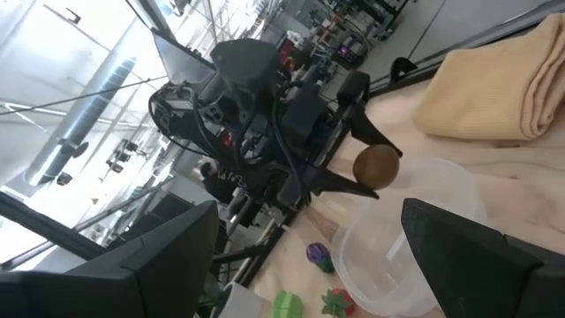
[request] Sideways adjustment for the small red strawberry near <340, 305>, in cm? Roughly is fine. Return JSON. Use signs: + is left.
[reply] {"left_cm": -6}
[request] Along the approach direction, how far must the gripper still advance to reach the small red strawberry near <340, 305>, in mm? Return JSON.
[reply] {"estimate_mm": 170}
